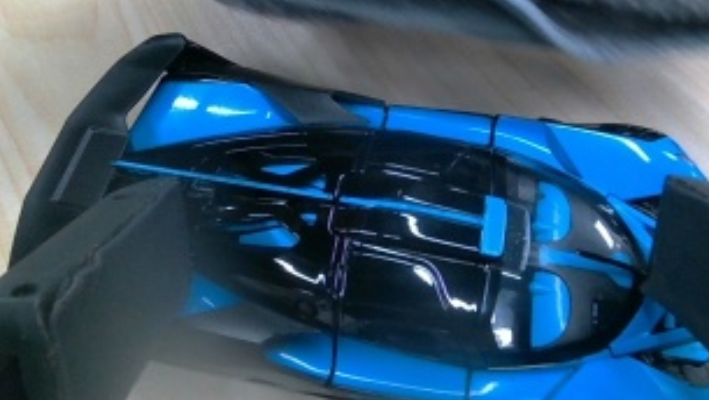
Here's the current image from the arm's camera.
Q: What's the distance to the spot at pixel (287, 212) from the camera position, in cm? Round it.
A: Looks like 10 centimeters.
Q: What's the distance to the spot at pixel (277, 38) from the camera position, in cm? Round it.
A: Looks like 16 centimeters.
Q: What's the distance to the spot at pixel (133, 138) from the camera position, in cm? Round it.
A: Looks like 11 centimeters.
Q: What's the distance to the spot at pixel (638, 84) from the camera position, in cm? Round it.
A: Looks like 14 centimeters.
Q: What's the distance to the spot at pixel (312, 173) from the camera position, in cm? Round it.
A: Looks like 10 centimeters.
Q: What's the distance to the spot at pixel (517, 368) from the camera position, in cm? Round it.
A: Looks like 9 centimeters.
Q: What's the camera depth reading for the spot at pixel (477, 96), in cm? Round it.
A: The spot at pixel (477, 96) sits about 14 centimeters away.
